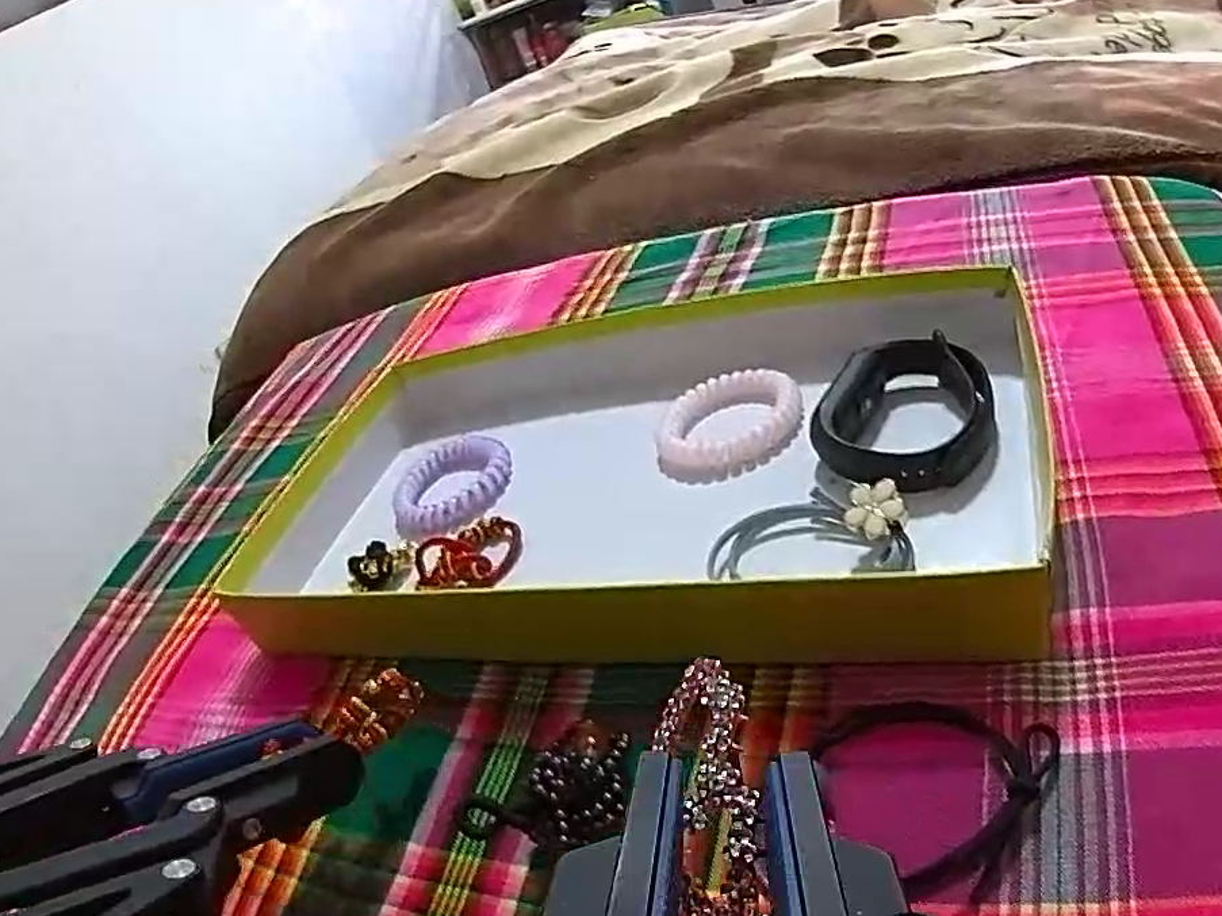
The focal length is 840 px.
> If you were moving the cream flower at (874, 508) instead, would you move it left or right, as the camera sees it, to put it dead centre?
left
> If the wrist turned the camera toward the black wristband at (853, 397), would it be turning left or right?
right
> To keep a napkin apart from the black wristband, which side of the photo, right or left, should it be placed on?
left
